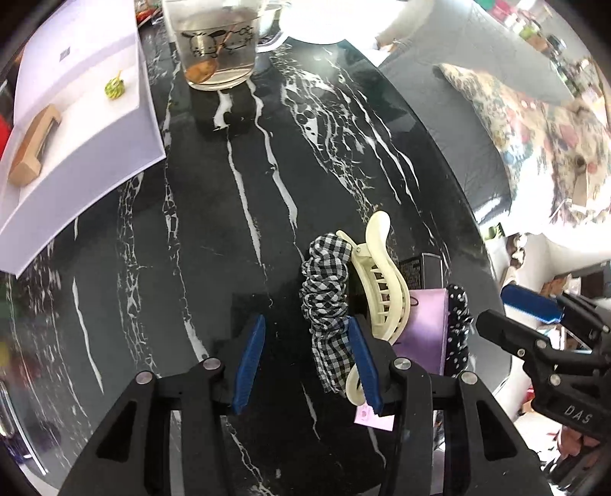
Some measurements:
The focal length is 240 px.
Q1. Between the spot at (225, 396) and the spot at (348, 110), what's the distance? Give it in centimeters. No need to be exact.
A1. Somewhere around 24 centimeters.

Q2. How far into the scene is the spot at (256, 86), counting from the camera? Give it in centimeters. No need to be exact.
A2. The spot at (256, 86) sits about 18 centimeters away.

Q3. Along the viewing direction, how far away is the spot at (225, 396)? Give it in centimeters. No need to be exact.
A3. The depth is 6 centimeters.

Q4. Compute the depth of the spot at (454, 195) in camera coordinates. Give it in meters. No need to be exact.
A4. 0.19 meters.

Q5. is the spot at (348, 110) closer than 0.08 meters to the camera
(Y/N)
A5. N.

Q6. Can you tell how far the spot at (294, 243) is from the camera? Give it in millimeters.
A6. Around 153 millimeters.

